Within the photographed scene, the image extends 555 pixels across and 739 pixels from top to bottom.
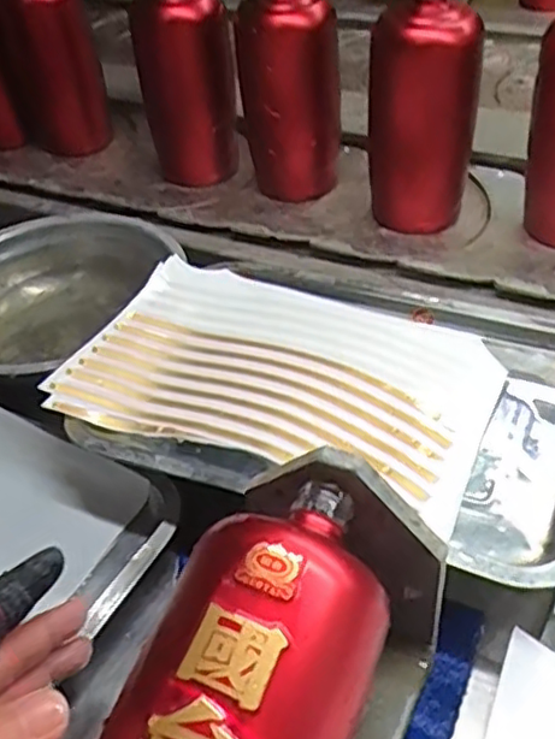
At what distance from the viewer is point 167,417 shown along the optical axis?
0.453 m

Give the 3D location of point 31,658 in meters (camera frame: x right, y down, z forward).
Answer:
(-0.106, 0.125, 0.313)

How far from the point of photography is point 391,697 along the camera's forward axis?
0.342 m

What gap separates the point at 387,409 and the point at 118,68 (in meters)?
0.574

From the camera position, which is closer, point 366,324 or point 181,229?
point 366,324

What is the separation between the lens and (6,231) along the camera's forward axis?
0.633 m

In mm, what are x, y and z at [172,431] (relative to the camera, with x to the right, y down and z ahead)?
(-64, 38, 448)

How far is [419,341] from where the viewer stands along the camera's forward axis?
0.479 m

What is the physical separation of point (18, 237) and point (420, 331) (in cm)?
36.1

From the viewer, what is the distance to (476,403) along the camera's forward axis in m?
0.438

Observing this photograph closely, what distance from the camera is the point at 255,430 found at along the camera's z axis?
17.14 inches

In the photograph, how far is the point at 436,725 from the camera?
0.347 m

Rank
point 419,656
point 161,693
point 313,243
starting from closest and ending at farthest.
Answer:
point 161,693 → point 419,656 → point 313,243

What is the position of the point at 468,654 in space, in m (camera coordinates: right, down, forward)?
(0.098, 0.146, 0.372)

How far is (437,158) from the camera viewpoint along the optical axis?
588 millimetres

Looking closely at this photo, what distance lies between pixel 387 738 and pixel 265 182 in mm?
478

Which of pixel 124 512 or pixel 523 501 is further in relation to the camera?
pixel 124 512

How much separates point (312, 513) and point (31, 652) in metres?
0.137

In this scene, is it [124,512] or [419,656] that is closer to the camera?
[419,656]

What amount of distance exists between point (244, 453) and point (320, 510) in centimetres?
12.8

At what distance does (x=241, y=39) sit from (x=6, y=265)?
0.899 ft

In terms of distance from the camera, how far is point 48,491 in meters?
0.485

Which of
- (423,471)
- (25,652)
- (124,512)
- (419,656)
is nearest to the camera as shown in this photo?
(25,652)
